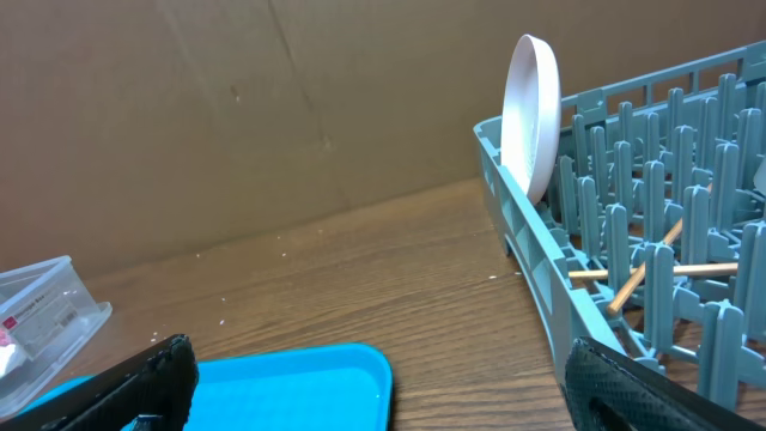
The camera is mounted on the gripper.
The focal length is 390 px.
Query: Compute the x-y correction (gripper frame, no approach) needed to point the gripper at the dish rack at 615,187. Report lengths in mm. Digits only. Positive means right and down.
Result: [236, 66]
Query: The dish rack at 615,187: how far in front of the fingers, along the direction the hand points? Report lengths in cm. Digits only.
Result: 29.5
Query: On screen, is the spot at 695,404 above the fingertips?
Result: no
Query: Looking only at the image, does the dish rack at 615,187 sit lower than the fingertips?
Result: no
